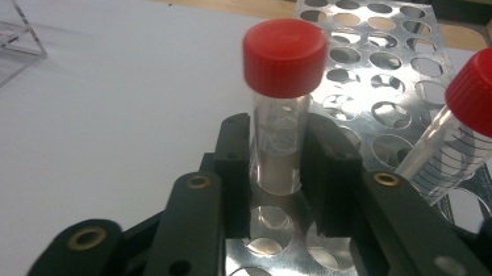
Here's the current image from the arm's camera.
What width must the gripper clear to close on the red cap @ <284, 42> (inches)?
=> 0.7 inches
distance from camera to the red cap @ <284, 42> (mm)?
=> 60 millimeters
